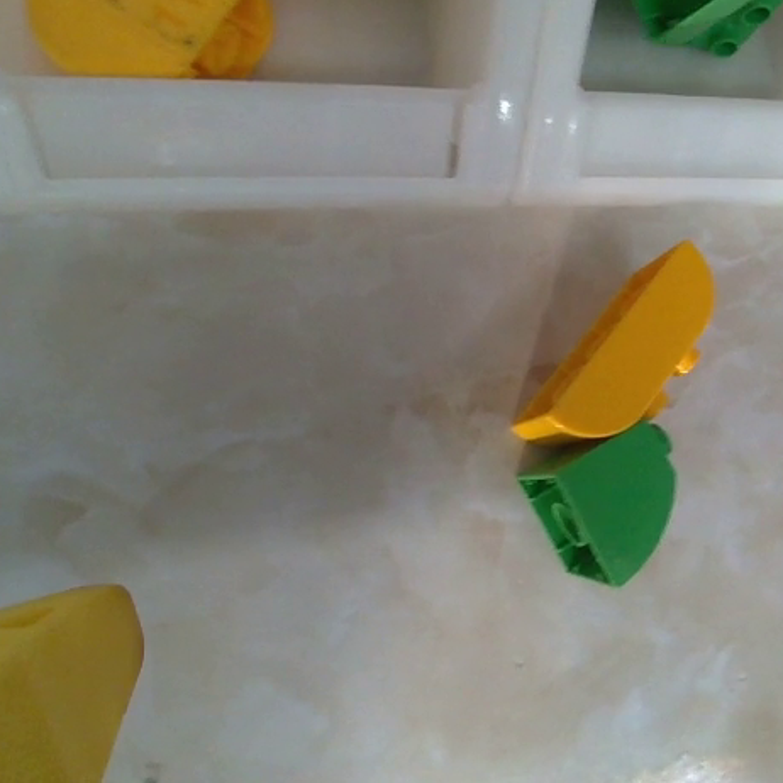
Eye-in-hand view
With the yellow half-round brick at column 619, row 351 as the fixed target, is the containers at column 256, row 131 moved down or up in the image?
down

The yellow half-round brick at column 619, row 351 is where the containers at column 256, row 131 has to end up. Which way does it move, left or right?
right

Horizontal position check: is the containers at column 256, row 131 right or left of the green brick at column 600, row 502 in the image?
left

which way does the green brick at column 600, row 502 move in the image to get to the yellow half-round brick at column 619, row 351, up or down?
up

